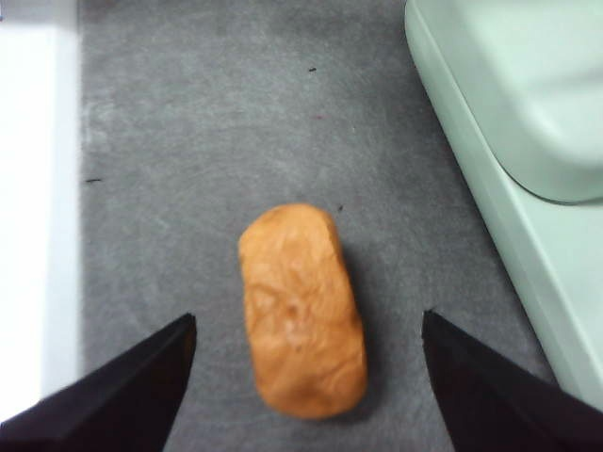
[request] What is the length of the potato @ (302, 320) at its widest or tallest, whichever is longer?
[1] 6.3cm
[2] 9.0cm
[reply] [2] 9.0cm
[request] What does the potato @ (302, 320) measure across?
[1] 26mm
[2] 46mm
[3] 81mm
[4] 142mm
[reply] [2] 46mm
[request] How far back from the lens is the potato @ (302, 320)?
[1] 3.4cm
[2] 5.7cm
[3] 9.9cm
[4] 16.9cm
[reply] [4] 16.9cm
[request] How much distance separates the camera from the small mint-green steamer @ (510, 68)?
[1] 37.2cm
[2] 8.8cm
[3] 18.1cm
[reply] [3] 18.1cm
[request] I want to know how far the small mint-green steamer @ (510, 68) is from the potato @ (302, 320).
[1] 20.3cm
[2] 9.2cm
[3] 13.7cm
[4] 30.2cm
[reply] [3] 13.7cm
